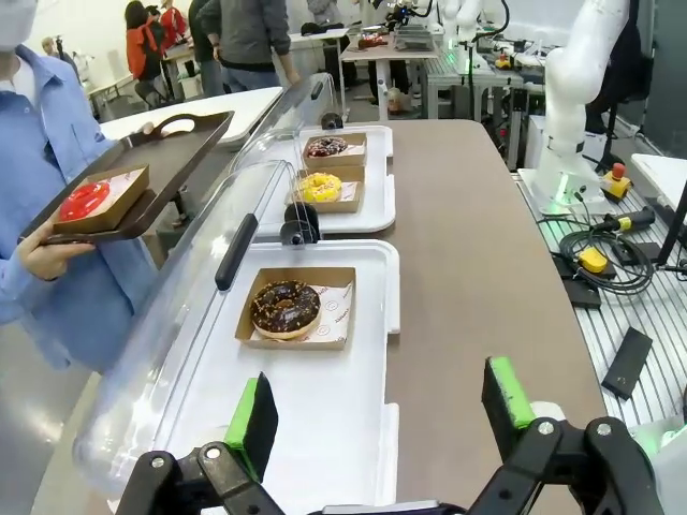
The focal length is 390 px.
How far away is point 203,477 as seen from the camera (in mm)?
89

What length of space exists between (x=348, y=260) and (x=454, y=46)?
7.858ft

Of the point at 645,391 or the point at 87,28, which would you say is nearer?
the point at 645,391

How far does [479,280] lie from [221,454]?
1.667ft

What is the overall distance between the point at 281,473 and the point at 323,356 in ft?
0.509

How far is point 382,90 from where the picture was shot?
7.149ft

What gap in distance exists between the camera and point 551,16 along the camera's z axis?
6.370 ft

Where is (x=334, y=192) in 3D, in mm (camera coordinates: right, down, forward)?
(-13, -131, 720)

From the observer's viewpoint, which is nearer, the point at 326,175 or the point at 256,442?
the point at 256,442

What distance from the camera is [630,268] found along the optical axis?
2.321ft

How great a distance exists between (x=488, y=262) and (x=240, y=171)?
388 millimetres

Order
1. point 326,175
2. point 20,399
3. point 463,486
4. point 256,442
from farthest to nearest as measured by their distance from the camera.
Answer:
1. point 20,399
2. point 326,175
3. point 463,486
4. point 256,442

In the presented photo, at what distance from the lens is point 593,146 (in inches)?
72.57

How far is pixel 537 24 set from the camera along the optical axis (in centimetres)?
200.6

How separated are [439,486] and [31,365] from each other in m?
2.127

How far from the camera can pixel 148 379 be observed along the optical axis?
30.0cm

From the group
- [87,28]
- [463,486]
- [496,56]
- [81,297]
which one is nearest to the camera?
[463,486]

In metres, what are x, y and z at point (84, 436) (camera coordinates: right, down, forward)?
(-0.204, 0.138, 0.240)

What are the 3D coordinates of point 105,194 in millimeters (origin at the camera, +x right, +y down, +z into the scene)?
(-319, -92, 456)

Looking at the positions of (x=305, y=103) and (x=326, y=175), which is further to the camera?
(x=326, y=175)

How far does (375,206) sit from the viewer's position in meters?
0.703

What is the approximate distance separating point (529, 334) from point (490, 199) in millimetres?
326

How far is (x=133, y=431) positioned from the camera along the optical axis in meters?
0.262
